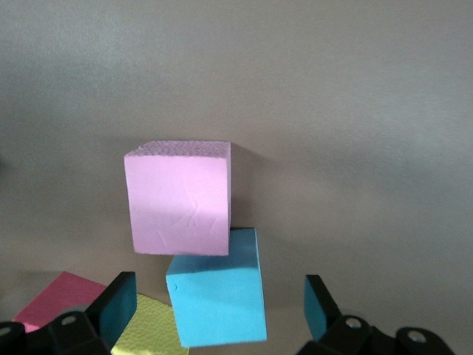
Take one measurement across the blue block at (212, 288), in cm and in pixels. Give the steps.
True size ~ 6.1 cm
Opposite edges: (169, 294), (262, 283)
Size in the image = sqrt((262 - 169)**2 + (294 - 283)**2) = 94 px
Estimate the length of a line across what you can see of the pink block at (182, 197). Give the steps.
True size ~ 6.0 cm
Opposite edges: (128, 197), (230, 197)
Size in the image = 230 - 128 = 102 px
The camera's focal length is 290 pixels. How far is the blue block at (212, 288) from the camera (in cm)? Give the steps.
Distance = focal length * true size / size in the image = 290 * 6.1 / 94 = 18.8 cm
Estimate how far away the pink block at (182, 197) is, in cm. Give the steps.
Distance = focal length * true size / size in the image = 290 * 6.0 / 102 = 17.1 cm
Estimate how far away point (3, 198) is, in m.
0.236
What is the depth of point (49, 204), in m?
0.236
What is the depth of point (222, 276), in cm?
18.3
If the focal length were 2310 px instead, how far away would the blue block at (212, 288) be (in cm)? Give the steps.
Distance = focal length * true size / size in the image = 2310 * 6.1 / 94 = 149.9 cm
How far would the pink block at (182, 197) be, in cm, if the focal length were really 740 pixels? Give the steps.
Distance = focal length * true size / size in the image = 740 * 6.0 / 102 = 43.5 cm
